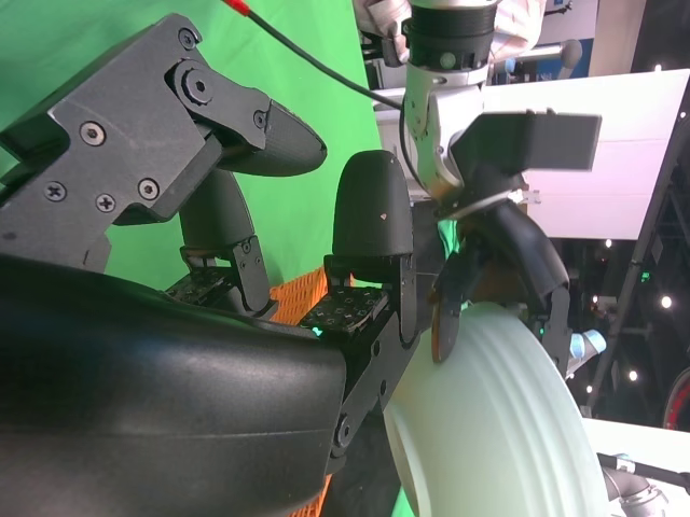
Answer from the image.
Which is nearer in depth, point 638,58 or point 562,350? Answer: Point 562,350.
distance from camera to point 549,319 in mm? Answer: 281 mm.
In this picture, how far from the camera is point 37,21 in mm? Answer: 251 mm.
farther from camera: point 519,401 or point 607,290? Answer: Point 607,290.
How distant is point 638,58 from point 562,350 in mm? Answer: 5393 mm.
